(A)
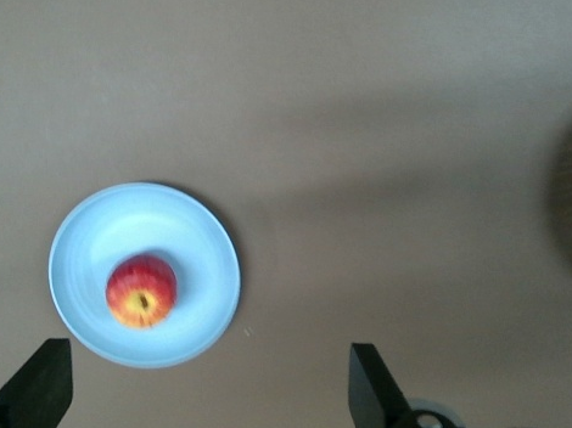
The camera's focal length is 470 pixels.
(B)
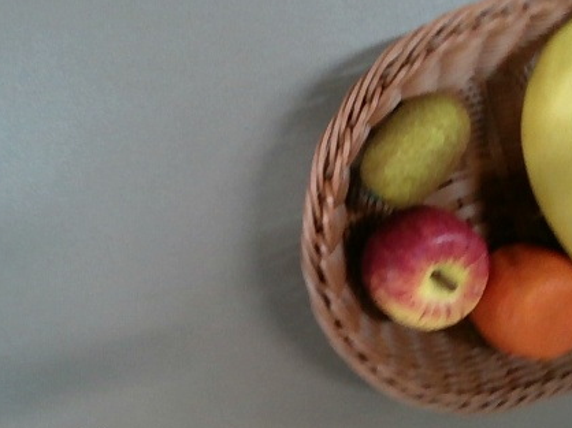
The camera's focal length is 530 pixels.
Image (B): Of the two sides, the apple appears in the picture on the right.
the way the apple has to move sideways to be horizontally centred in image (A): right.
